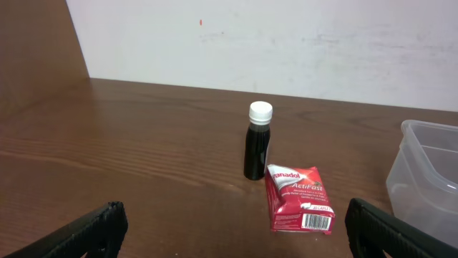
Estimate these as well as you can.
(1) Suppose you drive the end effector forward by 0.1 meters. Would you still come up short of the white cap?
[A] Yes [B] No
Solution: A
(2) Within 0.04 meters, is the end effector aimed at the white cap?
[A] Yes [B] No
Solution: B
